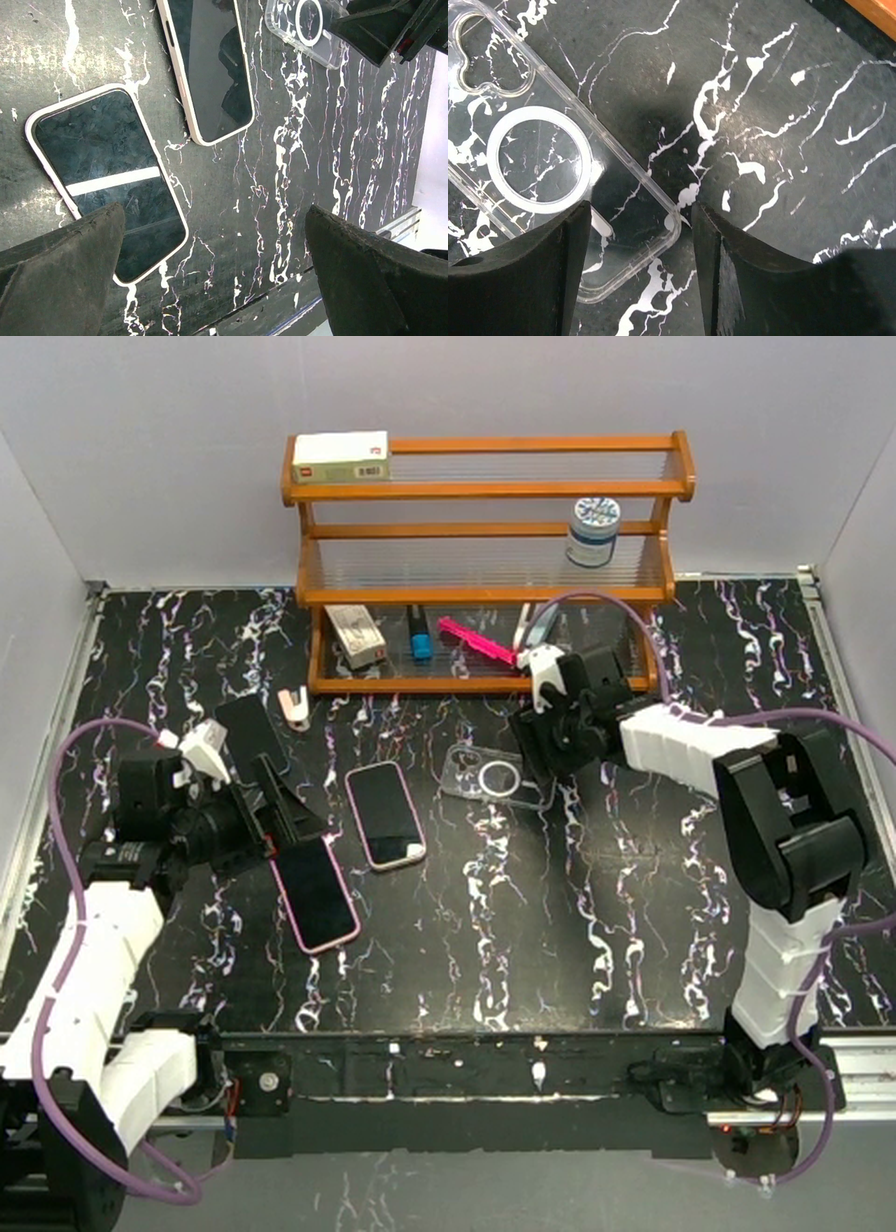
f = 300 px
Q: How far away does the phone case at (525, 160) sit from the point where this was shot?
A: 15.3 cm.
Q: Looking at this photo, is the spot at pixel (742, 33) or the spot at pixel (585, 294) farther from where the picture was taken?
A: The spot at pixel (585, 294).
Q: Give me the depth of the spot at pixel (464, 71).
A: 14.4 cm.
